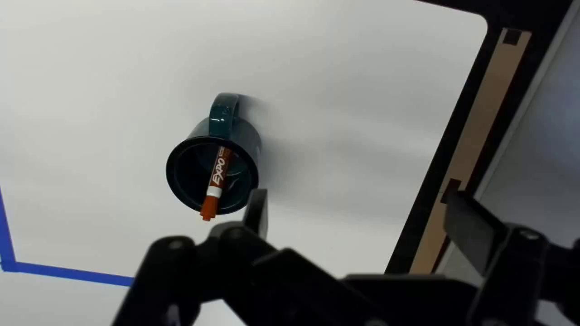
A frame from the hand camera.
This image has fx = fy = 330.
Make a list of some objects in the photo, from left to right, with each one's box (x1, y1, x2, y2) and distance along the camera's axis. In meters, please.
1. dark green mug: [166, 93, 261, 215], 0.419 m
2. orange marker: [200, 146, 232, 221], 0.384 m

